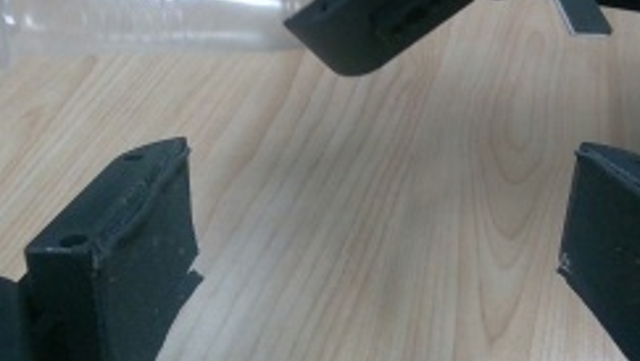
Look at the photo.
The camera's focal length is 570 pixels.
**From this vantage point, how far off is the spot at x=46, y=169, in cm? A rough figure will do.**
25 centimetres

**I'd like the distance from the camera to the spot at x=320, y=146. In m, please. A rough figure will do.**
0.26 metres

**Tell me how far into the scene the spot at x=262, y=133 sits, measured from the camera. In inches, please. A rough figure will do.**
10 inches

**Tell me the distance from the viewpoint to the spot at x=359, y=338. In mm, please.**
192 millimetres

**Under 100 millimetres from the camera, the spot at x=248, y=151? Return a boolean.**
False

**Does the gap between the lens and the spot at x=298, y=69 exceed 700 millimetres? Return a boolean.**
False

